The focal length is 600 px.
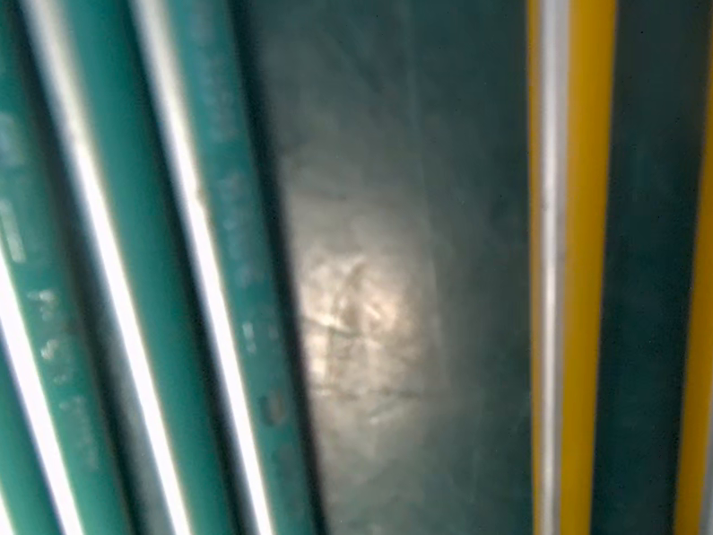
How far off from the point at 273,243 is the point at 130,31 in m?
0.02

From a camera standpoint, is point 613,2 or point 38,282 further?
point 38,282

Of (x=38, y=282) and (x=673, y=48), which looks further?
(x=38, y=282)

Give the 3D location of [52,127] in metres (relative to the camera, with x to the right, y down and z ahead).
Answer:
(-0.029, -0.013, 0.075)

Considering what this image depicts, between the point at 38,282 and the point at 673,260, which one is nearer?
the point at 673,260

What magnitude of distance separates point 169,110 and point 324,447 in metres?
0.04

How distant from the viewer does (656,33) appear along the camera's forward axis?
0.163 ft

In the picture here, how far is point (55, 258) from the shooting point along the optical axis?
0.08 m

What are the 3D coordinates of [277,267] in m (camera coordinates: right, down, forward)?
(-0.007, 0.000, 0.071)

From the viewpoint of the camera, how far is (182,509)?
0.279ft

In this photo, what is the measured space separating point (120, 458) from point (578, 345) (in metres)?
0.06

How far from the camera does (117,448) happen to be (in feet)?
0.30

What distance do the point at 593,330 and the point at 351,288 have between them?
2.7 centimetres

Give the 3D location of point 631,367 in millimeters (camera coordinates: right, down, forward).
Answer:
(31, 10, 63)

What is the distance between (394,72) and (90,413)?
0.180ft

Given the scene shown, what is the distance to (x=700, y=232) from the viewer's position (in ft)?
0.18

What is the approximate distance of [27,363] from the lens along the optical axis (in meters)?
0.08

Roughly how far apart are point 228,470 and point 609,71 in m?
0.07

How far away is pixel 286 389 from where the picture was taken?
2.96 inches

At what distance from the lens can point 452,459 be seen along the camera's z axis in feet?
0.25

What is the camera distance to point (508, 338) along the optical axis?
0.216 ft
